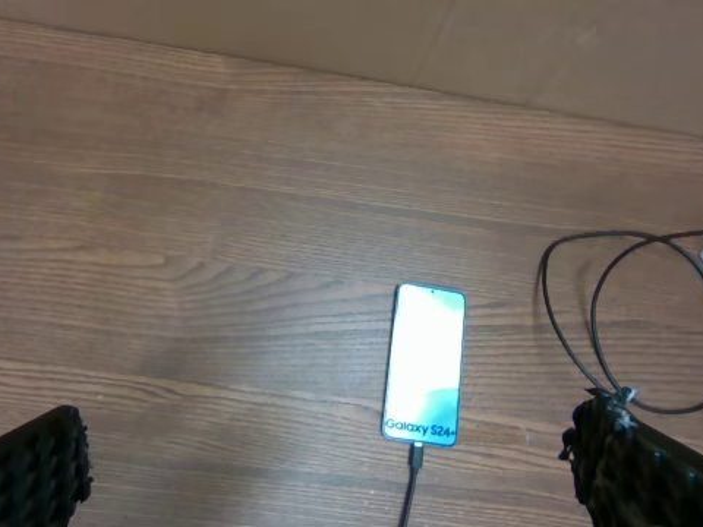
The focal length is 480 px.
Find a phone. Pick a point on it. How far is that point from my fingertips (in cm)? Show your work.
Where the fingertips would meet: pixel (311, 433), depth ≈ 9.5 cm
Phone: pixel (426, 341), depth ≈ 49.2 cm
Ahead = object depth - fingertip depth = 49.2 - 9.5 = 39.7 cm
Right of the fingertips ≈ 11.6 cm
Down from the fingertips ≈ 4.6 cm
Total distance = √(ahead² + right² + down²) = √(39.7² + 11.6² + 4.6²) = 41.6 cm
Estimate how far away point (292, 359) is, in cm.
48.0
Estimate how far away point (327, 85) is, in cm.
57.1
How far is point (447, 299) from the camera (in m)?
0.507
